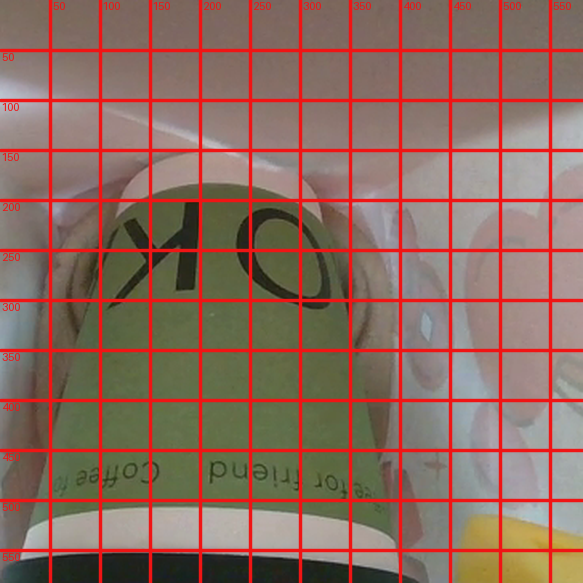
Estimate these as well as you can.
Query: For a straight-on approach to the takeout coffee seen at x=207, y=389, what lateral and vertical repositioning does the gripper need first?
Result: 0.1cm to the left and 1.3cm up.
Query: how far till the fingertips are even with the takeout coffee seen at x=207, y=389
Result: 2.2cm.
